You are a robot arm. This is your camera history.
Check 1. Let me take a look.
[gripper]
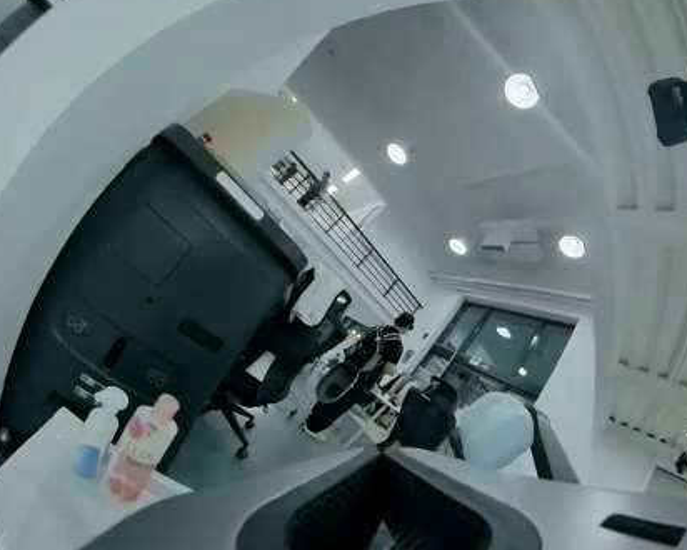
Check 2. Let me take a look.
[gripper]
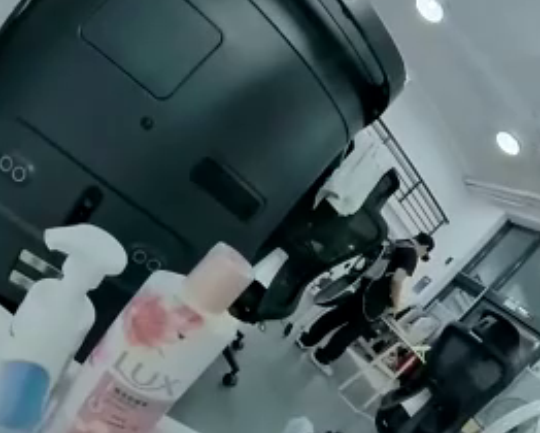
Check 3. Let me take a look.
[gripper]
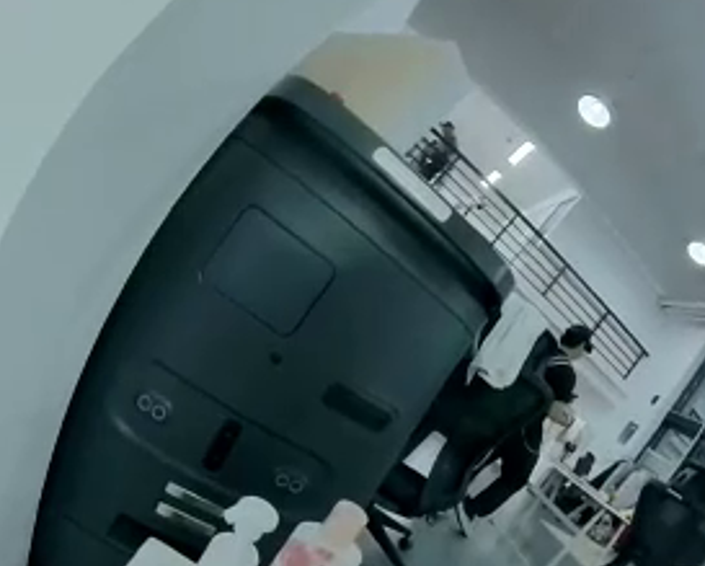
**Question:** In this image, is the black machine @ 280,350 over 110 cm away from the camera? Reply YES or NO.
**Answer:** NO

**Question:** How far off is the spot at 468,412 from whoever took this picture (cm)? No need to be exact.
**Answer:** 121 cm

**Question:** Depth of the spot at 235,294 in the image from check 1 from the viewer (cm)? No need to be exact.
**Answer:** 60 cm

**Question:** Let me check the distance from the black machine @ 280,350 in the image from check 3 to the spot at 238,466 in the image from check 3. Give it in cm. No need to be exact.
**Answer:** 19 cm

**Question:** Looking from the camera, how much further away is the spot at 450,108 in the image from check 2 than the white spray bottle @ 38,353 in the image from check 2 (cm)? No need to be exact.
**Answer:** 544 cm

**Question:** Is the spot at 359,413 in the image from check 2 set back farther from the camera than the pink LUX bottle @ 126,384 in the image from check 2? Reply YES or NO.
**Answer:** YES

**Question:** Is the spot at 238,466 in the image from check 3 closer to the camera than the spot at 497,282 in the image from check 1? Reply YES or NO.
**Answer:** YES

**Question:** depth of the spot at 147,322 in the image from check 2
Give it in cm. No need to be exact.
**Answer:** 16 cm

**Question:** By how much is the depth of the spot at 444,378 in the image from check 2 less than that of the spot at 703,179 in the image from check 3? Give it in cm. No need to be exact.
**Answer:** 260 cm

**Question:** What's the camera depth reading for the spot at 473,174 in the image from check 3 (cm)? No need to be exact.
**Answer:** 574 cm

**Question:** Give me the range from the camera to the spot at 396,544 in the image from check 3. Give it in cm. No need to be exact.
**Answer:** 154 cm

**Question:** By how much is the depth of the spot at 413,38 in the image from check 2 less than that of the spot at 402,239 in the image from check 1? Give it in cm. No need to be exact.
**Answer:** 174 cm

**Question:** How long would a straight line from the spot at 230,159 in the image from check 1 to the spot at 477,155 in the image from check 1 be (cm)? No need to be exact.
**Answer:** 426 cm

